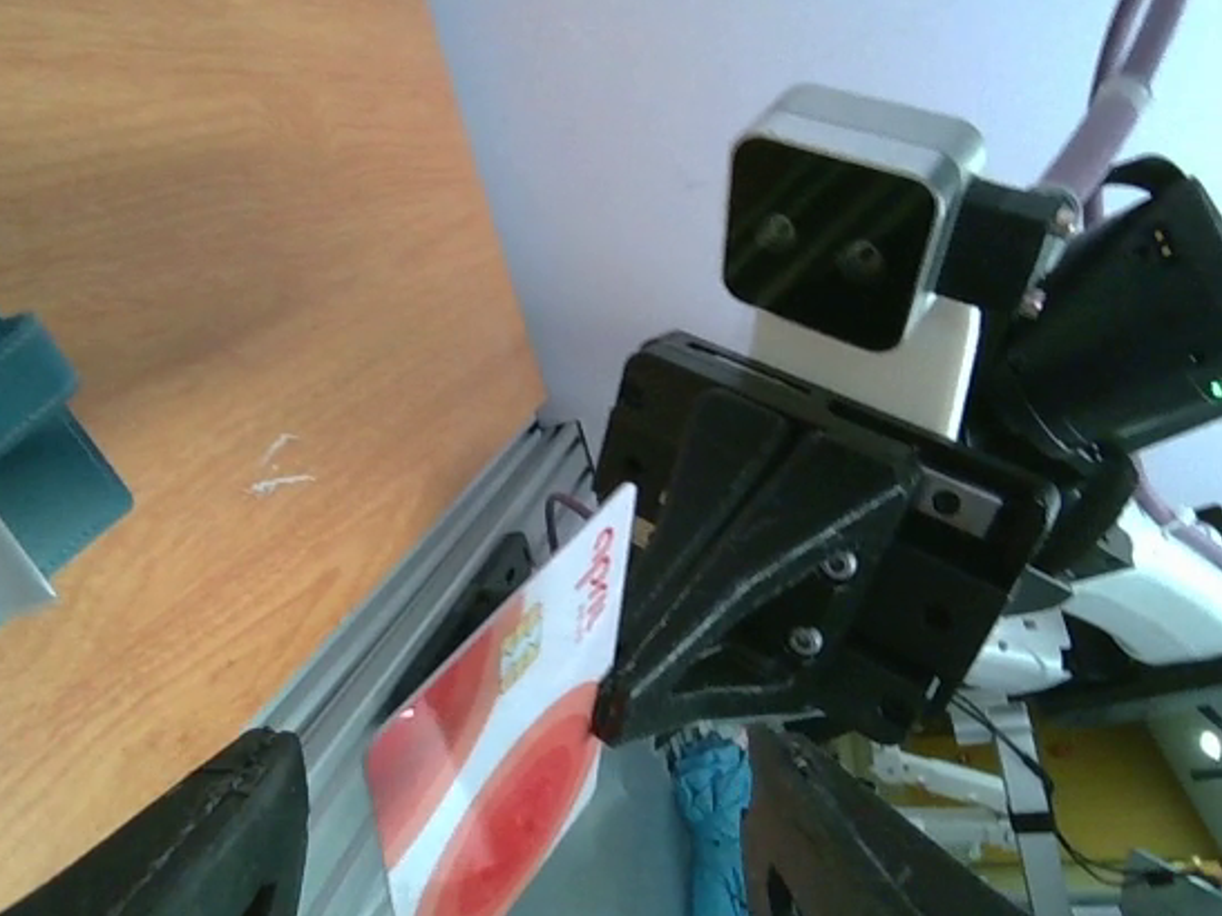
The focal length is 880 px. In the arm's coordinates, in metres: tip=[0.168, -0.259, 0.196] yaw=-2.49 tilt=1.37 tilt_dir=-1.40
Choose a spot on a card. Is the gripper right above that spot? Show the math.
Card: at (483, 769)
Where the gripper would land: (412, 788)
Offset right in the picture: about 0.019 m
Offset up in the picture: about 0.007 m
Picture right, in the arm's axes = (cos(yaw), sin(yaw)) = (cos(-2.49), sin(-2.49)) = (-0.795, -0.606)
Picture up, in the arm's axes = (-sin(yaw), cos(yaw)) = (0.606, -0.795)
Move = offset right * picture right + offset up * picture up = 0.019 * (-0.795, -0.606) + 0.007 * (0.606, -0.795) = (-0.011, -0.017) m
New position = tip + move = (0.168, -0.259) + (-0.011, -0.017) = (0.157, -0.276) m
Length of the move = sqrt((-0.011)^2 + (-0.017)^2) = 0.02025 m
Lined up (within 0.02 m)? 0.02025 >= 0.02, so no
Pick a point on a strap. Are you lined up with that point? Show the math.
Strap: at (21, 378)
Where the gripper would land: (412, 788)
Offset right in the picture: about 0.010 m, ignoring height (the point only appears left of the landing spot because of the viewpoint)
Offset up in the picture: about 0.111 m
Picture right, in the arm's axes = (cos(yaw), sin(yaw)) = (cos(-2.49), sin(-2.49)) = (-0.795, -0.606)
Picture up, in the arm's axes = (-sin(yaw), cos(yaw)) = (0.606, -0.795)
Move = offset right * picture right + offset up * picture up = 0.010 * (-0.795, -0.606) + 0.111 * (0.606, -0.795) = (0.059, -0.094) m
New position = tip + move = (0.168, -0.259) + (0.059, -0.094) = (0.227, -0.353) m
Length of the move = sqrt(0.059^2 + (-0.094)^2) = 0.111 m
Lined up (within 0.02 m)? 0.111 >= 0.02, so no
